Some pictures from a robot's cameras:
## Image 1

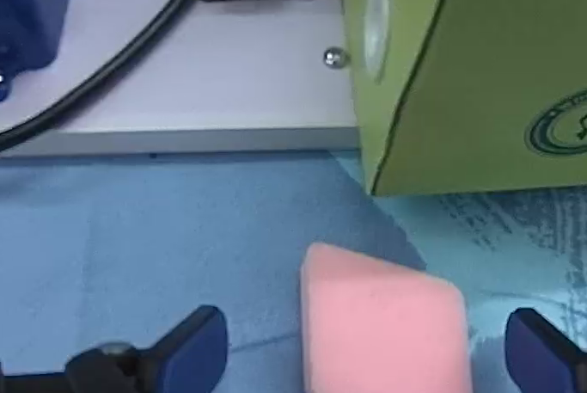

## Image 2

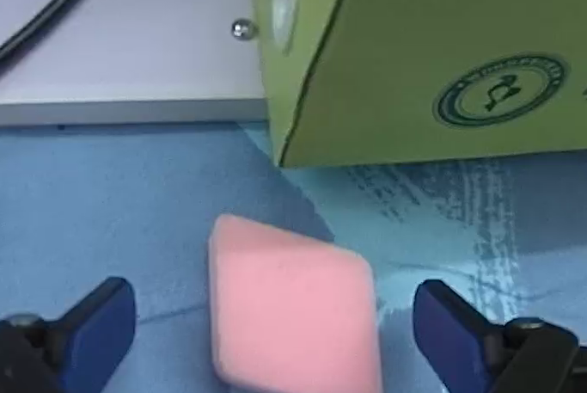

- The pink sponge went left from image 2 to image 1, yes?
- no
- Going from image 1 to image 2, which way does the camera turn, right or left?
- right
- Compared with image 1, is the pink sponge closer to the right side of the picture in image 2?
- no
